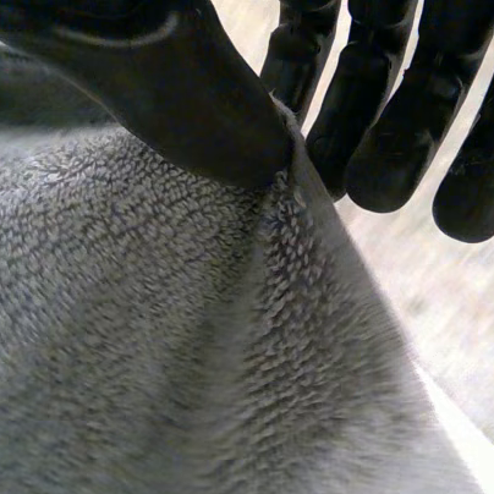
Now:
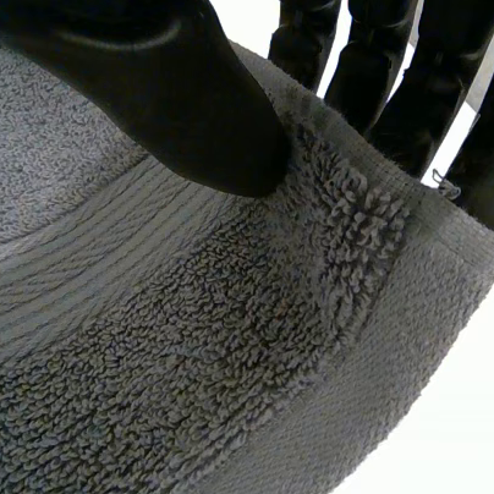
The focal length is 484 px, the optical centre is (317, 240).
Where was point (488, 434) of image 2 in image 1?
out of view
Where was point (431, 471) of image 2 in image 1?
out of view
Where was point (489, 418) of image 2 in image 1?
out of view
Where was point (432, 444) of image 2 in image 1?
out of view
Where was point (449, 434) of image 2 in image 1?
out of view
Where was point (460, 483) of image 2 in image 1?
out of view
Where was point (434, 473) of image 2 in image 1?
out of view
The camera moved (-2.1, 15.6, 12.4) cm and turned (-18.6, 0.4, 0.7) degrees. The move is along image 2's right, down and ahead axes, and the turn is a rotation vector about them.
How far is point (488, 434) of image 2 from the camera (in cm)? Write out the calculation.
In image 1: out of view, so can't triangulate
Depth ≈ 30.7 cm
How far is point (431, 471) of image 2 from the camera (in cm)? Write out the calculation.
In image 1: out of view, so can't triangulate
Depth ≈ 26.6 cm
